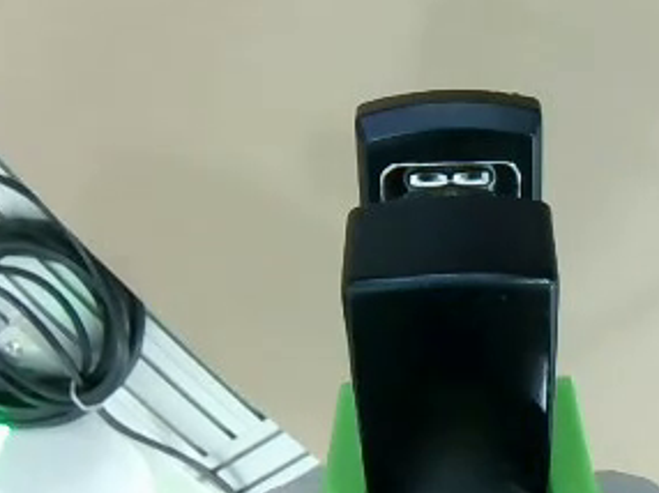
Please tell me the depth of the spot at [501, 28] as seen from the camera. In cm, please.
32.9
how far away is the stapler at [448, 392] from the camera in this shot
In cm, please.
10.0
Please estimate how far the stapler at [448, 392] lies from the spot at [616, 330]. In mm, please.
334
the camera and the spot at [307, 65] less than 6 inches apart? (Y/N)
N
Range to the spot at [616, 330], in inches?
16.0
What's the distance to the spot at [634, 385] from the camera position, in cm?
42.5
